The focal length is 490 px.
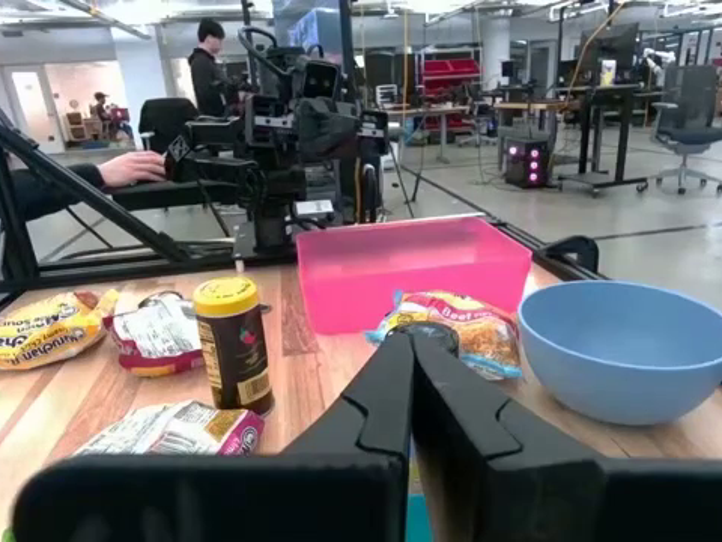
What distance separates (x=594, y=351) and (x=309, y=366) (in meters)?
0.26

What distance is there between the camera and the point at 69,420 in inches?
16.10

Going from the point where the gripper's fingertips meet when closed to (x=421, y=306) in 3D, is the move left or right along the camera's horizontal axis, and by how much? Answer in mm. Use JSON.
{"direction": "right", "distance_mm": 44}

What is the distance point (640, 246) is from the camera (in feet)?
11.03

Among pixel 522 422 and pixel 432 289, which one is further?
pixel 432 289

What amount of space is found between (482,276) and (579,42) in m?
5.02

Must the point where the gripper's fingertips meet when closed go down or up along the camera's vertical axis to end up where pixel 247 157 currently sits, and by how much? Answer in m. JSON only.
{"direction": "up", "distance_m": 0.182}

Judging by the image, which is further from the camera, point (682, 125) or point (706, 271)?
point (682, 125)

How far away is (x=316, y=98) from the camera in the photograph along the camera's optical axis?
0.57 m

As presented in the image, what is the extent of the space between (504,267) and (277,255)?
1.191 feet

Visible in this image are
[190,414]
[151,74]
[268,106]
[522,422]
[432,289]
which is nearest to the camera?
[522,422]

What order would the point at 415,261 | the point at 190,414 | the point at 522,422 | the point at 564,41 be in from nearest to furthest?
the point at 522,422, the point at 190,414, the point at 415,261, the point at 564,41

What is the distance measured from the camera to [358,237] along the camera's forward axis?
68.9 cm

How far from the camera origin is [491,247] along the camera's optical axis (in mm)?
630

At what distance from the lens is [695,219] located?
12.445 ft

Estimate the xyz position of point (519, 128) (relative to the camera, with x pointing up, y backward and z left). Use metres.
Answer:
(1.510, -5.198, -1.689)

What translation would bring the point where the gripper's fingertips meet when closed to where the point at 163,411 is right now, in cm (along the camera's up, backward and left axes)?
(-8.0, -23.6, 15.1)

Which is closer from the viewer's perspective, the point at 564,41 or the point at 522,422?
the point at 522,422

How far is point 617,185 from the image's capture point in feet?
15.85

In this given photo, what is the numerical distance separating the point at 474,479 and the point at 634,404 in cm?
31.4

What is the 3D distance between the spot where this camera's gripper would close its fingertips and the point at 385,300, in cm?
41.0

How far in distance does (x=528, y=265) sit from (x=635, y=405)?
0.23 m

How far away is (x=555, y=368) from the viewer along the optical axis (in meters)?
0.34

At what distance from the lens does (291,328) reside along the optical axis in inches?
21.54

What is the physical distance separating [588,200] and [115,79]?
4.42m

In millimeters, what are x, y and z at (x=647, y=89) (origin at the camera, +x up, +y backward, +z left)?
(1652, -4425, -2616)

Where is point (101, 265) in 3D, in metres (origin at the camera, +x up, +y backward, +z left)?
(0.008, -0.776, 0.409)
